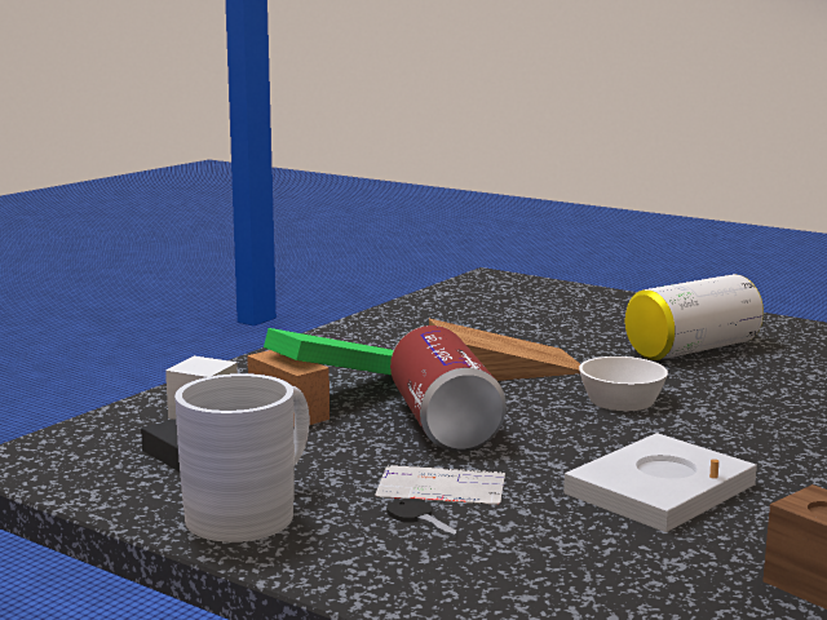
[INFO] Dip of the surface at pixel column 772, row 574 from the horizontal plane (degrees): 90
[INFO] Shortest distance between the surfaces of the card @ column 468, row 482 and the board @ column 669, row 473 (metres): 0.04
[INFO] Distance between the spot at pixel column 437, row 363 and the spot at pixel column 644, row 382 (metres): 0.18
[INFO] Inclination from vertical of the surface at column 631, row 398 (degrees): 22
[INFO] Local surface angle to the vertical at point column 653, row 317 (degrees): 0
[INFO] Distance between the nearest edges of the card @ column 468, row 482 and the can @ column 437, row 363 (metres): 0.03
